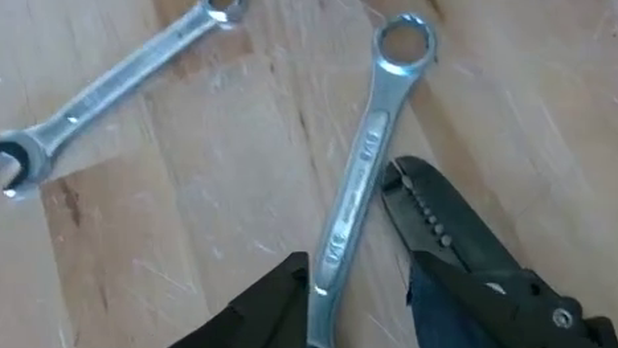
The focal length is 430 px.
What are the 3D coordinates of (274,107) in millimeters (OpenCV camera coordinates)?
(-12, -23, 154)

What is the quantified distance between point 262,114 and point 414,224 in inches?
2.55

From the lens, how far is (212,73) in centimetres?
15.9

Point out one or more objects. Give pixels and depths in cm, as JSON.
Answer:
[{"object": "long wrench", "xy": [361, 180], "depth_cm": 14.2}]

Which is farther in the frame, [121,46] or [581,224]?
[121,46]

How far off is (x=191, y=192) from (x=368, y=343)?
7.6 cm

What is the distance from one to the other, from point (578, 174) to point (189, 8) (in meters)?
0.15

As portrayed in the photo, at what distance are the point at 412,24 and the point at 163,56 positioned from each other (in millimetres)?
92

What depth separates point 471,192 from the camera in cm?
14.0

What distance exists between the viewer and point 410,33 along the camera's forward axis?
15.9cm

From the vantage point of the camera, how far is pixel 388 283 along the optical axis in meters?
0.13

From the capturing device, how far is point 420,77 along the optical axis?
15.4 centimetres

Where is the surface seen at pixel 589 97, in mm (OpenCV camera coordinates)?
(99, -27, 148)

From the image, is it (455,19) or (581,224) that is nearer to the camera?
(581,224)

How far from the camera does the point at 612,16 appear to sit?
15.6cm

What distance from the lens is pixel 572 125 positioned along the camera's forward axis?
14.5cm

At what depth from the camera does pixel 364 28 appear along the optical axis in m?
0.16
